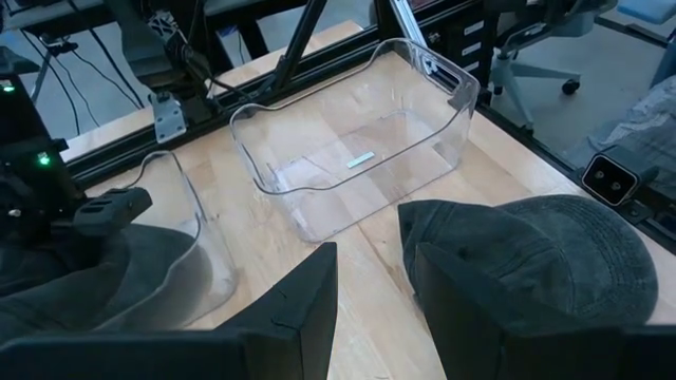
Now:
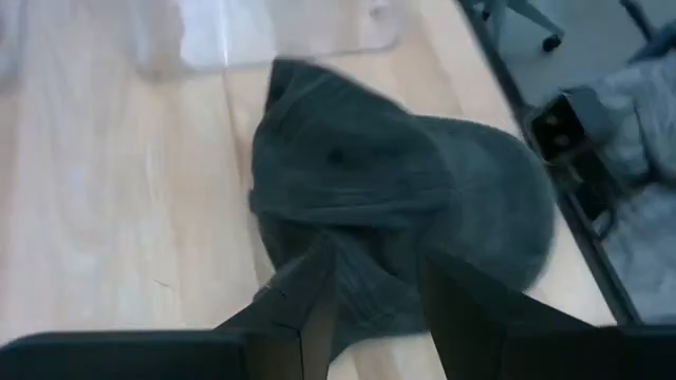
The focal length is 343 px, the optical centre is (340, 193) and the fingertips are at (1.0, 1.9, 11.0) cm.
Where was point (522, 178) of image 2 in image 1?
[600, 224]
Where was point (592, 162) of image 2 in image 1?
[649, 193]
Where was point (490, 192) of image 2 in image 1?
[580, 242]
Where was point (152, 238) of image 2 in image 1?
[361, 349]
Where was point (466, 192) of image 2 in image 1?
[564, 248]
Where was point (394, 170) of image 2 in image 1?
[507, 250]
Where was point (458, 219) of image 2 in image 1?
[567, 267]
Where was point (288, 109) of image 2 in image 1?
[423, 233]
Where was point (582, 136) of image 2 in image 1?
[633, 180]
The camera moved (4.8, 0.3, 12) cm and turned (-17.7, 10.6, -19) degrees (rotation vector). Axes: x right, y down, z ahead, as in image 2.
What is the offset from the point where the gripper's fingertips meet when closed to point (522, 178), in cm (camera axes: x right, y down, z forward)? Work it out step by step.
Match in image 1: (600, 224)
Lens distortion: small, but the shift is too small to rely on once the turn is undone
Depth ≈ 22.5 cm
Right of the camera = (x − centre x) × depth / focal length = (522 − 340) × 22.5 / 343 = 11.9 cm
Down from the camera = (y − centre y) × depth / focal length = (178 − 193) × 22.5 / 343 = -1.0 cm
From the fingertips = (right, down, depth) − fingertips = (11.9, -1.0, 22.5) − (1.0, 1.9, 11.0) = (10.9, -2.9, 11.5) cm
Would the fingertips close on that exact spot? no
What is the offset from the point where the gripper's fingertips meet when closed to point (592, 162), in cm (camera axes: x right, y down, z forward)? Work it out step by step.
Match in image 1: (649, 193)
Lens distortion: small
With the camera's turn undone = (649, 193) rotated by (17.7, -10.6, 19) degrees = (553, 173)
Parallax in x = 553 − 592 = -39 px
Pixels from centre = 553 − 340 = 213 px
Depth = (focal length × move right − pixels from centre × move ahead) / parallax = (343 × 4.8 − 213 × 12) / (-39) = (1646.4 − 2556) / (-39) = -909.6 / (-39) = 23.3 cm
Right of the camera ≈ 17.3 cm
Down from the camera ≈ -2.2 cm
From the fingertips = (right, down, depth) − fingertips = (17.3, -2.2, 23.3) − (1.0, 1.9, 11.0) = (16.3, -4.1, 12.3) cm
Would the fingertips close on that exact spot? no
